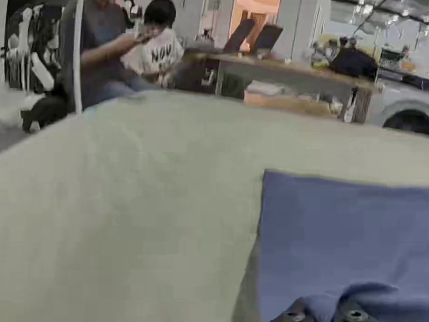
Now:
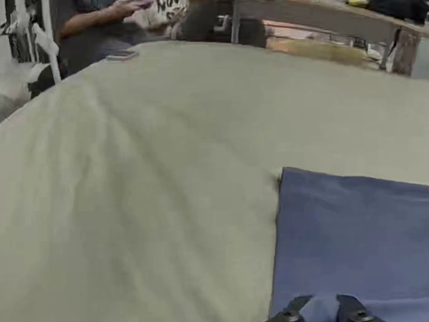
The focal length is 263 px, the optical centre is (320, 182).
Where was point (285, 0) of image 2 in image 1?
[262, 63]
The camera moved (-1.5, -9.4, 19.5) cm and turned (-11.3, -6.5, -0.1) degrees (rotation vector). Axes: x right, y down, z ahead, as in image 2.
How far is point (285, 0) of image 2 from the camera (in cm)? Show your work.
Same point in image 1: (262, 63)
Lens distortion: too large to triangulate
Estimated depth: about 83.9 cm
